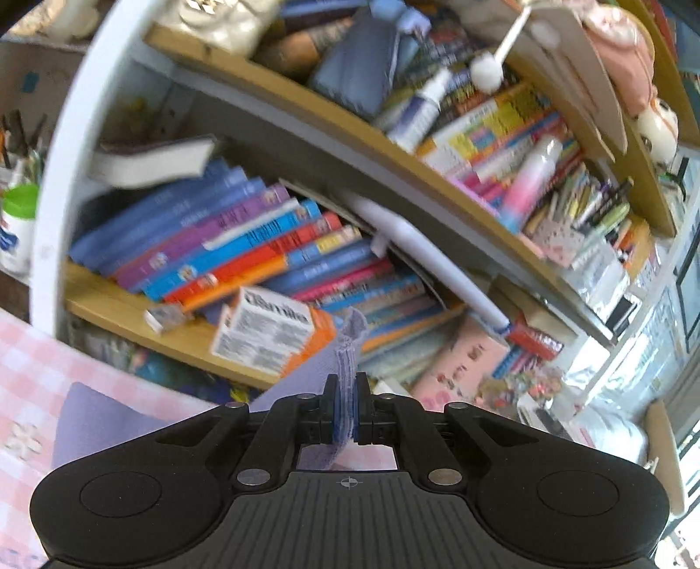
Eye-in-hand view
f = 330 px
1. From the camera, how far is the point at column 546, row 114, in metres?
0.352 m
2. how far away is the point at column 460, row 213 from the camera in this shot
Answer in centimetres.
36.8 cm
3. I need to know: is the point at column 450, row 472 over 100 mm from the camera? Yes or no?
no
